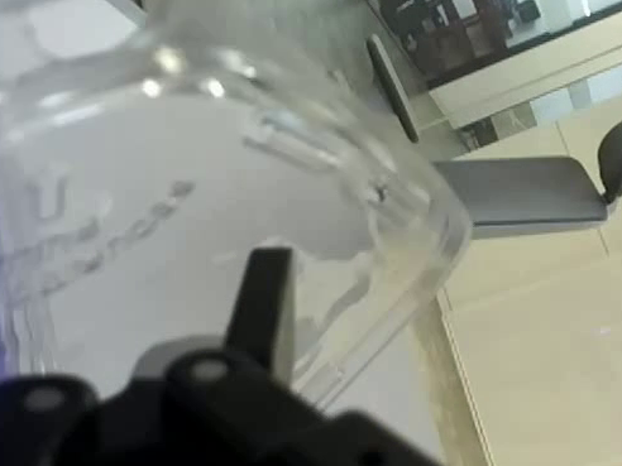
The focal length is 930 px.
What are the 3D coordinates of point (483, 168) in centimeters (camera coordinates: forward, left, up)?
(158.4, -29.9, 11.2)

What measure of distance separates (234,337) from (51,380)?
0.025m

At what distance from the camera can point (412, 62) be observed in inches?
209.16

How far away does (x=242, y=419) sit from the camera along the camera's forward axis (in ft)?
0.351

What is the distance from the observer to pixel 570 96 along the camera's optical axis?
17.517 feet

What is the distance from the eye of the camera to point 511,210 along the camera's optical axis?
146.5 centimetres

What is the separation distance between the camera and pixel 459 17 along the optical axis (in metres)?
5.157

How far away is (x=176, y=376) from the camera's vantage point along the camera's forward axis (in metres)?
0.116

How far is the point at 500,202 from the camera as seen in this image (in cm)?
148.7

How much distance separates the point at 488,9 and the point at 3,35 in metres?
4.986

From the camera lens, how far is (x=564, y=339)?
4.348m

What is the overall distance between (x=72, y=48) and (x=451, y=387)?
13.415ft

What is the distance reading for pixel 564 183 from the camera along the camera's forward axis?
5.095 feet

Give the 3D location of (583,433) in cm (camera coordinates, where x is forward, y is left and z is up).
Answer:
(420.4, -124.1, -91.4)

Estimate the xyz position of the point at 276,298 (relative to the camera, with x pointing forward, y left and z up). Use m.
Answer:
(0.138, 0.005, -0.010)
